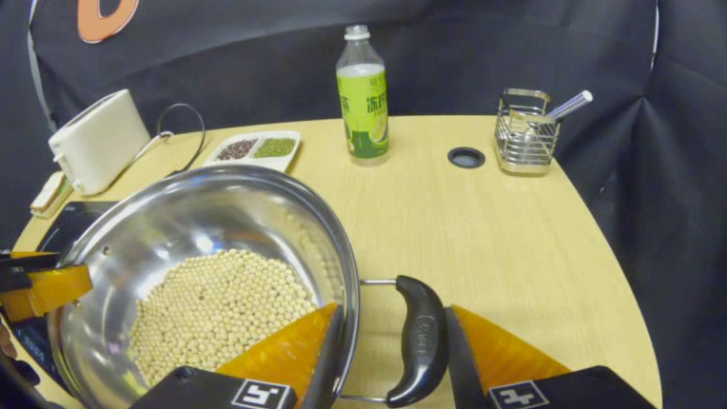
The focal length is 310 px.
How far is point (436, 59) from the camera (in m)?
0.608
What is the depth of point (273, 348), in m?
0.098
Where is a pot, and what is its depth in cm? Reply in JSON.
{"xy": [216, 209], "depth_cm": 25.7}
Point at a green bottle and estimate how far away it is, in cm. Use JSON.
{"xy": [360, 67], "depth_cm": 35.0}
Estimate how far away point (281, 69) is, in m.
0.618
